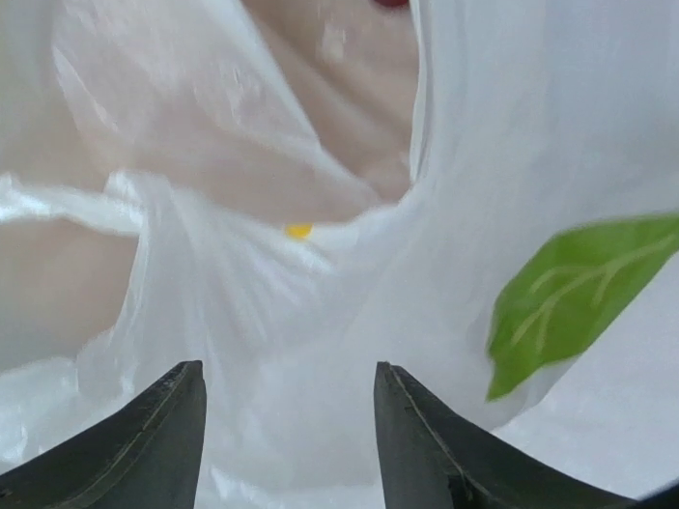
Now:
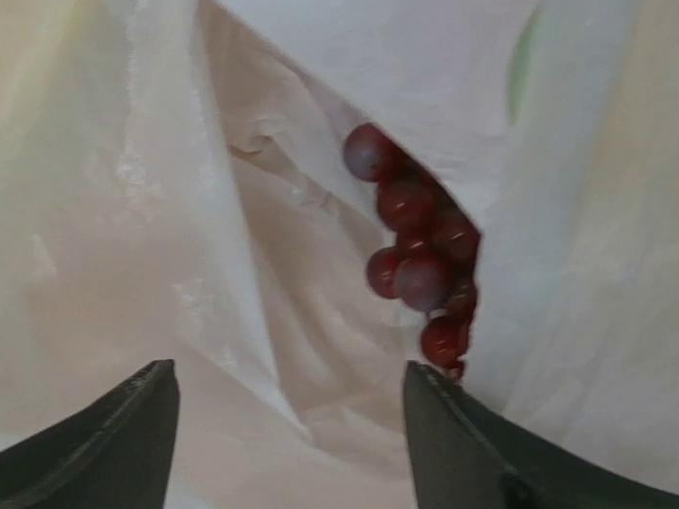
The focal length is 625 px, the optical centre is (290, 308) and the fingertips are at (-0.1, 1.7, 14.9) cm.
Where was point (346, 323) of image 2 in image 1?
[372, 69]
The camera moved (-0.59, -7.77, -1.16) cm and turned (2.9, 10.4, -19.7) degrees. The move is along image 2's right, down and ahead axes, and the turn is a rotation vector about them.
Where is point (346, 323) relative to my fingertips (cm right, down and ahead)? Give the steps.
Match in image 1: (372, 69)
Lens distortion: small
With the camera's turn undone = (372, 69) rotated by (-2.9, -10.4, 19.7) degrees = (328, 129)
Disparity in y = 129 − 323 = -194 px
Pixels from centre = 129 − 308 = -179 px
Depth = (focal length × move down − pixels from centre × move ahead) ÷ disparity = (625 × (-7.77) − (-179) × (-1.16)) ÷ (-194) = (-4856.25 − 207.64) ÷ (-194) = -5063.89 ÷ (-194) = 26.1 cm
Right of the camera = (x − centre x) × depth ÷ focal length = (346 − 290) × 26.1 ÷ 625 = 2.3 cm
Down from the camera = (y − centre y) × depth ÷ focal length = (323 − 308) × 26.1 ÷ 625 = 0.6 cm
From the fingertips = (right, down, depth) − fingertips = (2.3, 0.6, 26.1) − (-0.1, 1.7, 14.9) = (2.4, -1.1, 11.2) cm
If I closed now, would that point be between the fingertips? no
